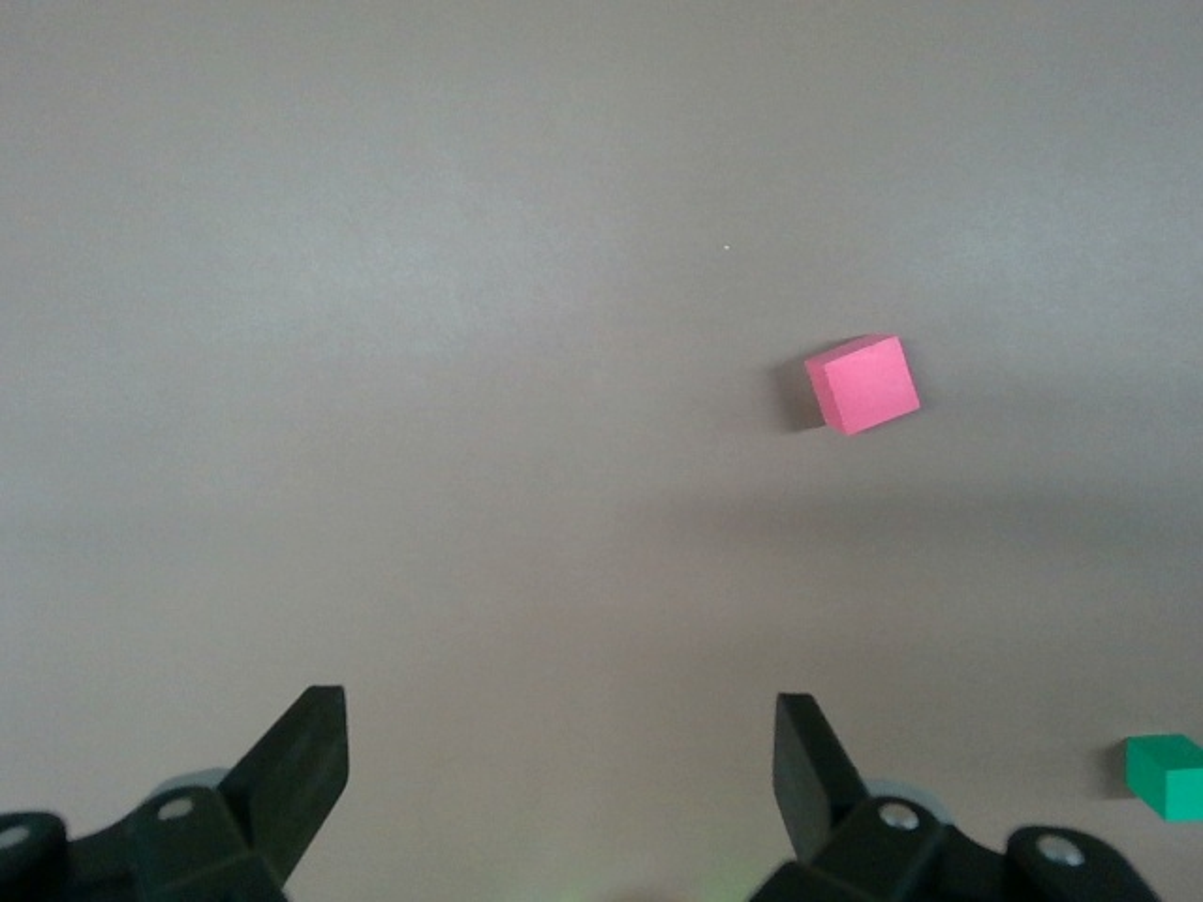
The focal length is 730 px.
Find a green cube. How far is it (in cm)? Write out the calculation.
Pixel: (1162, 762)
Opposite edges: (1164, 735), (1164, 818)
Apparent span = 818 - 735 = 83 px
Physical span ≈ 7.0 cm
Depth = focal length · physical span / apparent span = 730 · 7.0 / 83 = 61.6 cm
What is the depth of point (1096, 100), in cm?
56.6
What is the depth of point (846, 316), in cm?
60.2
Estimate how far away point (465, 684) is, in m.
0.672
